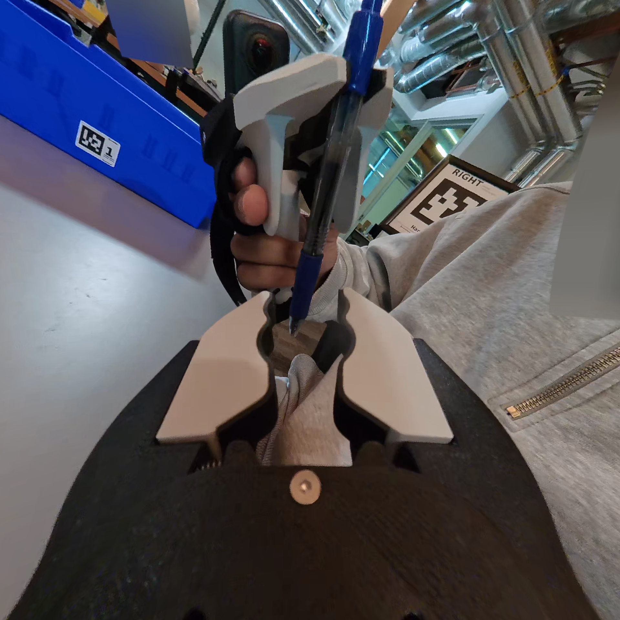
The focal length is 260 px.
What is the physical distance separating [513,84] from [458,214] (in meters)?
2.878

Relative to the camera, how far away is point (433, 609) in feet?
0.121

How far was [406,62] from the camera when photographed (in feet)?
10.218

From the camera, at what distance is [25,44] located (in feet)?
0.823

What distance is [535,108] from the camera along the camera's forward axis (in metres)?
2.220

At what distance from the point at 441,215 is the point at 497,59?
236.2 cm

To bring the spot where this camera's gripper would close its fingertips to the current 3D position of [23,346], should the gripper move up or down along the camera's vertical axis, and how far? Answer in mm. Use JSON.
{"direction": "down", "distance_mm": 28}

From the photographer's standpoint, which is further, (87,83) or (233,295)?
(87,83)

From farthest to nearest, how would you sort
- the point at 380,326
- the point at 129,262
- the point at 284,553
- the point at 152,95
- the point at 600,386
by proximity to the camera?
the point at 152,95
the point at 129,262
the point at 600,386
the point at 380,326
the point at 284,553

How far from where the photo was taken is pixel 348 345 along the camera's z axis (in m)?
0.091

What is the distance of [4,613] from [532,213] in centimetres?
39.2

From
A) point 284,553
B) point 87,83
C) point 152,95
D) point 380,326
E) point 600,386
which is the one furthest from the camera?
point 152,95

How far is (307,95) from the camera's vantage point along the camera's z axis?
88 mm

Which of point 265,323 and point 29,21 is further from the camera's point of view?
point 29,21

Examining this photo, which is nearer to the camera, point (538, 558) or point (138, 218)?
point (538, 558)

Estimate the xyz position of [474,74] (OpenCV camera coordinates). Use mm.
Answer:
(1807, -2587, 2857)

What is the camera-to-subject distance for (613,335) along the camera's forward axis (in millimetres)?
165

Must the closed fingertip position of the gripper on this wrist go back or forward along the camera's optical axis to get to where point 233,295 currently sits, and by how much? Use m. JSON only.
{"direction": "forward", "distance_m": 0.045}

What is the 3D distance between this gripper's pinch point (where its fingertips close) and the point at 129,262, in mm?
189

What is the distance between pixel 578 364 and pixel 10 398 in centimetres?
31.3

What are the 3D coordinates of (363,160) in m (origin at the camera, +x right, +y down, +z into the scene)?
(0.025, -0.070, 0.121)

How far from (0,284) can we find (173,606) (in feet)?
0.668

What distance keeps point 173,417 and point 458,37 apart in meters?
3.469

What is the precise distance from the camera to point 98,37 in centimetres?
217.6

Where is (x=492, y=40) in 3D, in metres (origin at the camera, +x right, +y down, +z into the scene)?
(1.369, -2.024, 1.953)

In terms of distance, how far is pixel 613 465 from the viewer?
14.1 cm

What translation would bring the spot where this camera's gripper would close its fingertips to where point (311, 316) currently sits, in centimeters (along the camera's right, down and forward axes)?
(0.3, 1.7, 19.1)
